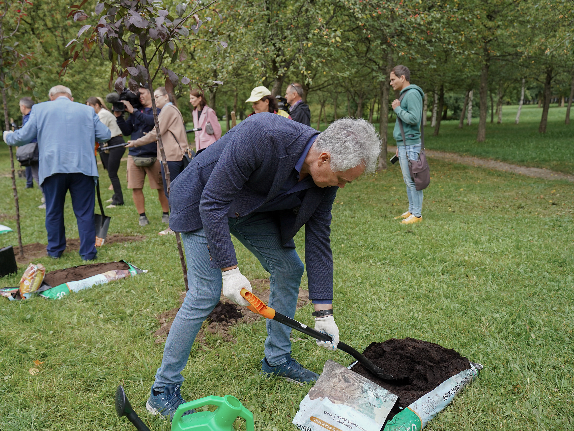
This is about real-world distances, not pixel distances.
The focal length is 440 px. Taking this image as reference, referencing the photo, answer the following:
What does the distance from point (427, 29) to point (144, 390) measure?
9.85 m

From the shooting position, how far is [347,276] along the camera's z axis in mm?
4301

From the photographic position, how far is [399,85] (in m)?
5.95

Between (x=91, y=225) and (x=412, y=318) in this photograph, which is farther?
(x=91, y=225)

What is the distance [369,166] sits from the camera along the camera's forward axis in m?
2.05

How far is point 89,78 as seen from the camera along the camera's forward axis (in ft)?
60.9

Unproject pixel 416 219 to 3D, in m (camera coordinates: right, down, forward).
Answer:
(1.87, 0.06, 6.31)

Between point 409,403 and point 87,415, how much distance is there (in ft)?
5.87

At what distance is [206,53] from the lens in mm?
9694

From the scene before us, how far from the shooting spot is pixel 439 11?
10.2 m

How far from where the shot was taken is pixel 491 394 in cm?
253

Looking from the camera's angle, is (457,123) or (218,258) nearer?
(218,258)

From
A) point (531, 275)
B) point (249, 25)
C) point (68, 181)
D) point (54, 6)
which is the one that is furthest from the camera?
point (54, 6)

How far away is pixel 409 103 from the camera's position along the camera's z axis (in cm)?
588

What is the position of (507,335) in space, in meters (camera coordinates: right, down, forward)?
(1.57, 0.85, 3.11)

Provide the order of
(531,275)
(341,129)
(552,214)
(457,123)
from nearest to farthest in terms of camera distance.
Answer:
(341,129), (531,275), (552,214), (457,123)

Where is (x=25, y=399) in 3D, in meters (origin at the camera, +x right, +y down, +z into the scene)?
(-1.53, 1.08, 2.57)

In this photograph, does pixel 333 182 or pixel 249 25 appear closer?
pixel 333 182

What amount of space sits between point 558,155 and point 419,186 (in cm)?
971

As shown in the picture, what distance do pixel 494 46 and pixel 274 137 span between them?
1593cm

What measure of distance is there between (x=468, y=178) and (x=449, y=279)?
7.26 meters

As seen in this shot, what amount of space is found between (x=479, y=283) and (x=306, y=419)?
2.43 metres

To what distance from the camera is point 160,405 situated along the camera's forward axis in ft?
7.73
